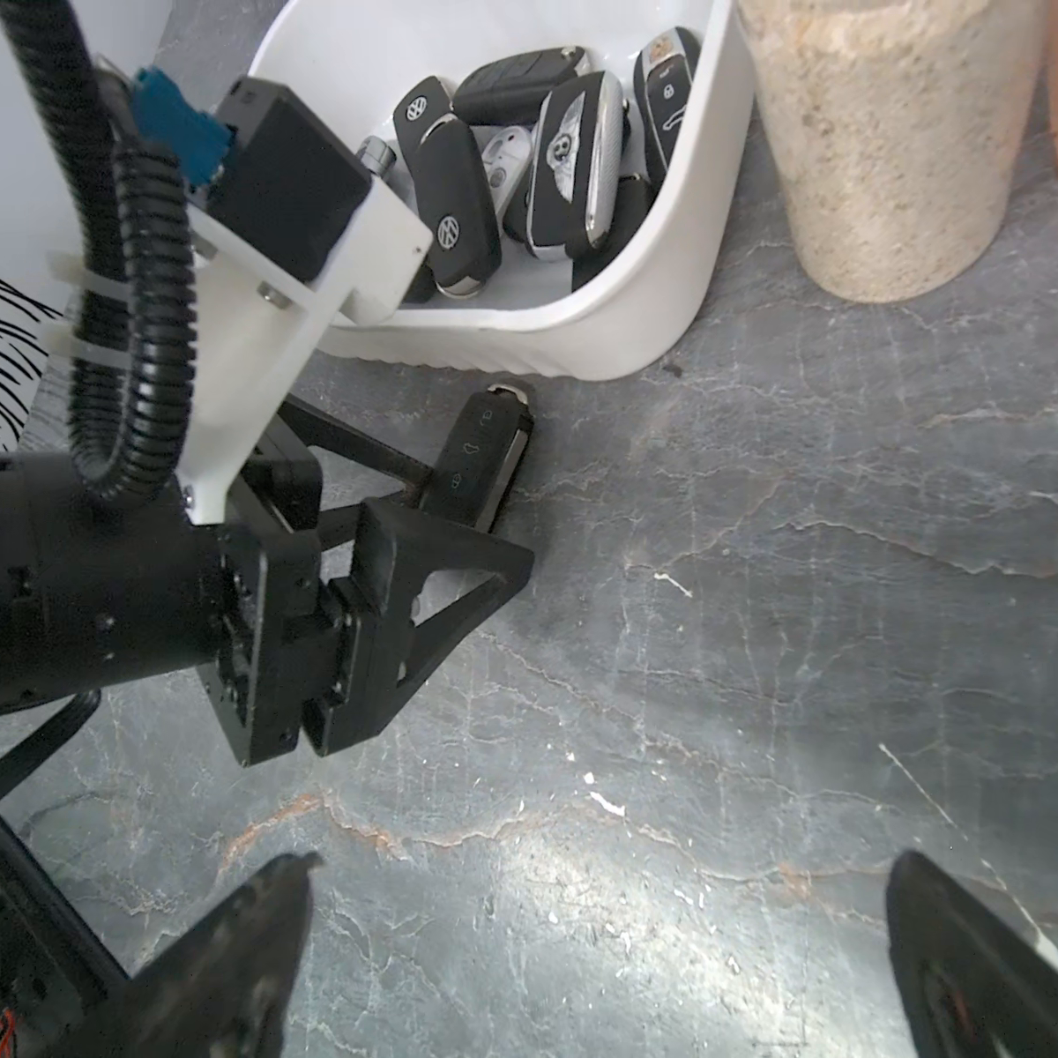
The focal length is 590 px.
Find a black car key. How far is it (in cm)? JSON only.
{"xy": [503, 93], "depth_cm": 26.5}
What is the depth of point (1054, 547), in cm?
16.1
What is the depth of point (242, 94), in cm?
14.1
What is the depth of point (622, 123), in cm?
24.2
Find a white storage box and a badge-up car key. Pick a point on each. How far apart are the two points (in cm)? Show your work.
White storage box: pixel (350, 53), depth: about 29.7 cm
Badge-up car key: pixel (579, 126), depth: about 22.7 cm
Difference in the image plane: about 14.1 cm
Depth difference = 29.7 - 22.7 = 7.0 cm
Total distance = sqrt(difference in the image plane^2 + depth difference^2) = sqrt(14.1^2 + 7.0^2) = 15.7 cm
